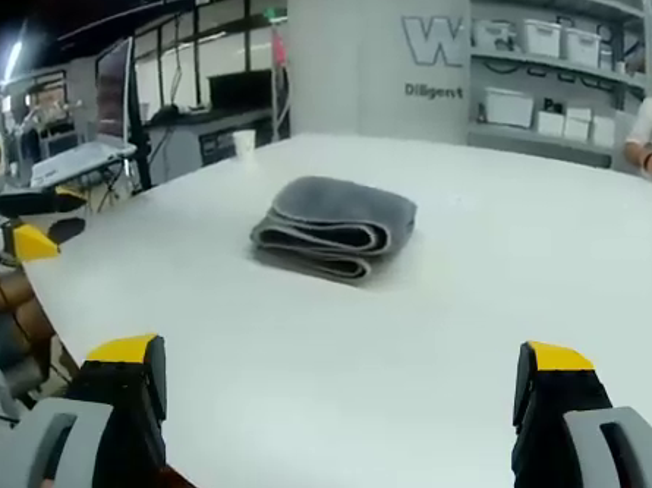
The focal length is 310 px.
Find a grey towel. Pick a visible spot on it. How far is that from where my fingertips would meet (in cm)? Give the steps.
Where the fingertips would meet: at (355, 329), depth ≈ 12.8 cm
Grey towel: at (333, 226), depth ≈ 36.3 cm
Forward = object depth − fingertip depth = 36.3 − 12.8 = 23.5 cm
Right of the fingertips ≈ -0.8 cm
Down from the fingertips ≈ -2.8 cm
Total distance = √(forward² + right² + down²) = √(23.5² + (-0.8)² + (-2.8)²) = 23.7 cm
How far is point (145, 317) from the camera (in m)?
0.289
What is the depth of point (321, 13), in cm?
251.6
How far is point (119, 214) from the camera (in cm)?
55.8
